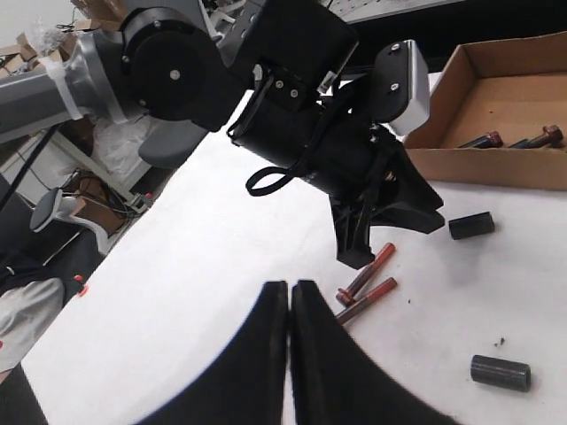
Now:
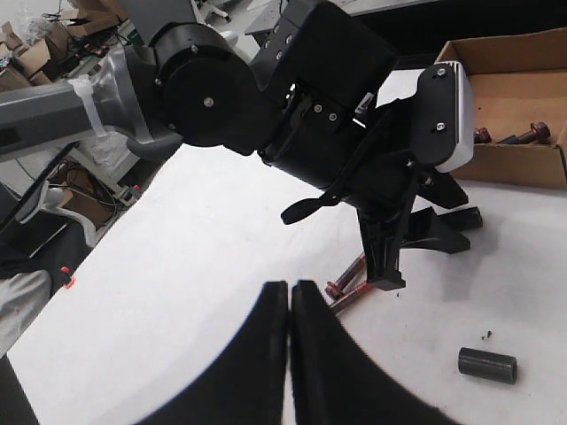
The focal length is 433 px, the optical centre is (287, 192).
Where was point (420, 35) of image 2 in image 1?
[428, 40]
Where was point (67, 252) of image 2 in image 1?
[80, 260]
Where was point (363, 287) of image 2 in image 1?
[374, 293]
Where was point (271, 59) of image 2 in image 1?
moved
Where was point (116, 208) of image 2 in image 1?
[128, 215]
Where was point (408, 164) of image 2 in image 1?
moved
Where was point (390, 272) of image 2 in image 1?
moved
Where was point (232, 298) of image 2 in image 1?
[242, 305]
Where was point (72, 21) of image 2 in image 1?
[85, 32]
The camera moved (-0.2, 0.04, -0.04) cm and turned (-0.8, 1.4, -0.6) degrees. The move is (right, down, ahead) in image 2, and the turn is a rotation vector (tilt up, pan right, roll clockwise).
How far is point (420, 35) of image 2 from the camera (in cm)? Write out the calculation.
Match in image 1: (428, 40)
Lens distortion: small
Corrected for the turn = (428, 40) rotated by (0.8, -1.4, 0.6) degrees = (419, 36)
Disparity in x = 419 - 420 = -1 px, too small to triangulate
Estimated depth: about 57.7 cm
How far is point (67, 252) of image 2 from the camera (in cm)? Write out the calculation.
Match in image 1: (80, 260)
Lens distortion: small
Corrected for the turn = (80, 260) rotated by (0.8, -1.4, 0.6) degrees = (67, 252)
Disparity in x = 67 - 67 = 0 px, too small to triangulate
Estimated depth: about 145.6 cm
